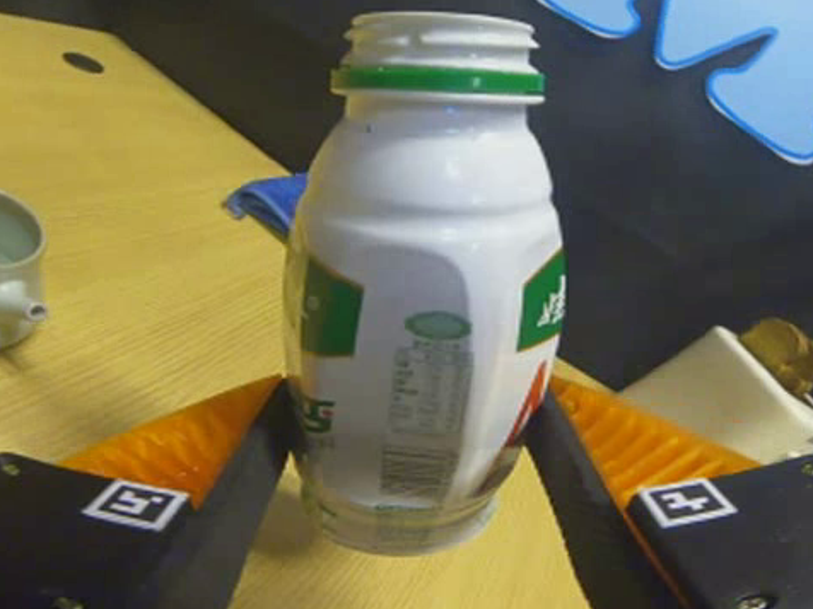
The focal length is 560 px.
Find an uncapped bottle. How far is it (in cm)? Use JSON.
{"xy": [422, 294], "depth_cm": 9.8}
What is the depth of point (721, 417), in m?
0.366
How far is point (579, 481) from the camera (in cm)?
9.5
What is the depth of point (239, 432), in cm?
11.3
